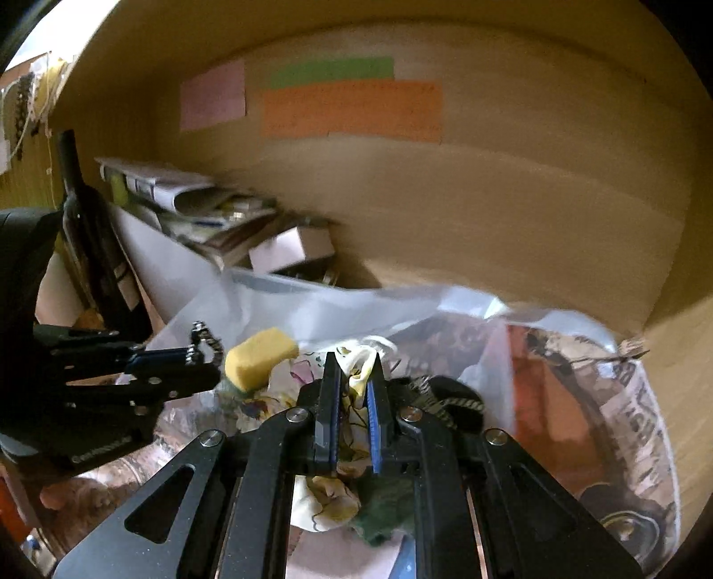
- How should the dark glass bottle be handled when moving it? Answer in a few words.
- Grip gently and keep upright
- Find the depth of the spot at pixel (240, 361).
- Around 19.3 cm
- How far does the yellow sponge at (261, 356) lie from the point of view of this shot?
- Around 20.3 cm
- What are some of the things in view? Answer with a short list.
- Bottle, papers, yellow sponge, patterned cloth, plastic bin, sticky notes
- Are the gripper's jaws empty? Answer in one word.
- No
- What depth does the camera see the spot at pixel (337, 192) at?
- Around 29.3 cm
